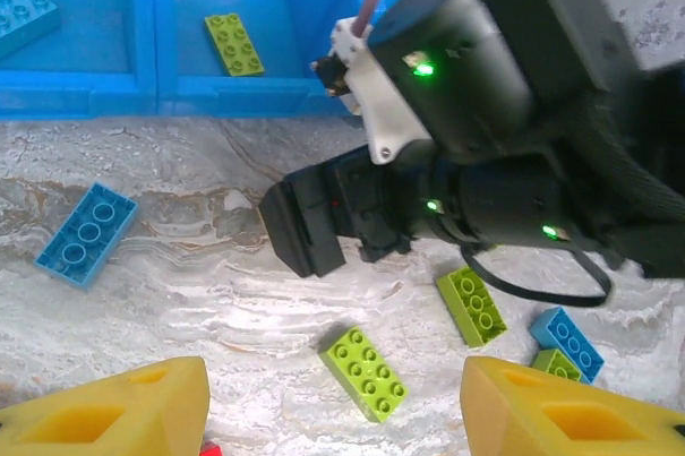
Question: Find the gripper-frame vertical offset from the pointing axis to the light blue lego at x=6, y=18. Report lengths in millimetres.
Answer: The TCP, moving up or down in the gripper's frame to center on the light blue lego at x=6, y=18, needs to go 63 millimetres up.

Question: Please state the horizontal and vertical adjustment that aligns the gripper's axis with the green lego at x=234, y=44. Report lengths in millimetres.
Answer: The in-plane displacement from the gripper axis to the green lego at x=234, y=44 amounts to 87 millimetres left and 39 millimetres up.

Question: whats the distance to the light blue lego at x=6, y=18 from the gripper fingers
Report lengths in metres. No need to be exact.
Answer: The separation between the fingertips and the light blue lego at x=6, y=18 measures 0.36 metres.

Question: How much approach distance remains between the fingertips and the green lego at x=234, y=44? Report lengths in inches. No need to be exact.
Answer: In the gripper's forward direction, the gap from the tips to the green lego at x=234, y=44 measures 14 inches.

